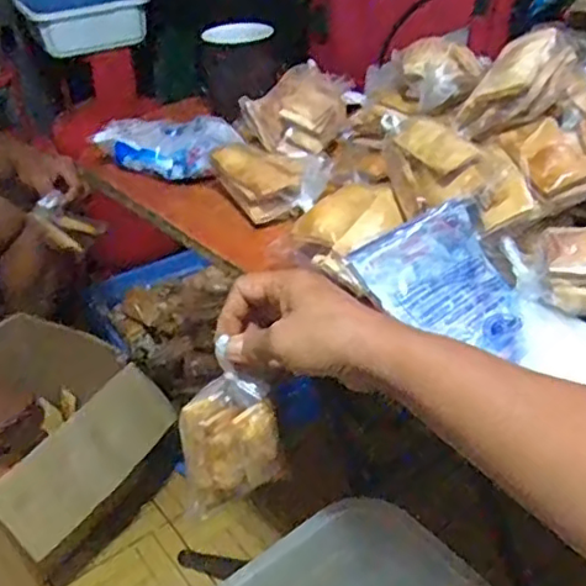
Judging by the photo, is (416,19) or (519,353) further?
(416,19)

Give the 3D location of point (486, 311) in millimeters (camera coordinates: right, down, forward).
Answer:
(135, 13, 486)

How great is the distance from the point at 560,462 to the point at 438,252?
0.21m

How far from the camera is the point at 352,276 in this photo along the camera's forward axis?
0.51m

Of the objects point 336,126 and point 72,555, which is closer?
point 336,126

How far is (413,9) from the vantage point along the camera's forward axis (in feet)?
2.50

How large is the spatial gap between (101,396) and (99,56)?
77.1 centimetres

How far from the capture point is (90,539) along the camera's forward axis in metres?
1.17

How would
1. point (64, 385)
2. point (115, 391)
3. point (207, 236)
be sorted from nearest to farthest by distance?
point (207, 236) < point (115, 391) < point (64, 385)

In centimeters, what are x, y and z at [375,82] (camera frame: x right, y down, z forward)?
(7.5, -19.2, 63.8)

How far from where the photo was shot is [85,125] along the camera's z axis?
1557 mm

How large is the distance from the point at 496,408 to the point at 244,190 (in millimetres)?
327

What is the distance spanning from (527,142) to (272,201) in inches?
8.38

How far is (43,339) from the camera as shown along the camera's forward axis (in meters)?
1.26

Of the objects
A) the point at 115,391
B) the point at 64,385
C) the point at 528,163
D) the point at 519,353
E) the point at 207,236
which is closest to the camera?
the point at 519,353

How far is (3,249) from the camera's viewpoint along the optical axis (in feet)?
4.33

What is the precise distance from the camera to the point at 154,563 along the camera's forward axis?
45.31 inches

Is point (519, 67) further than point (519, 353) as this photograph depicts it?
Yes

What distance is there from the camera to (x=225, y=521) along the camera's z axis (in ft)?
3.96

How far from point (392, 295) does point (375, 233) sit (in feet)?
0.16

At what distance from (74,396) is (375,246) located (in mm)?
964

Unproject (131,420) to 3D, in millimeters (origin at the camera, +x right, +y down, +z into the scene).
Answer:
(-248, 195, 1078)

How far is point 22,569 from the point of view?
3.566ft
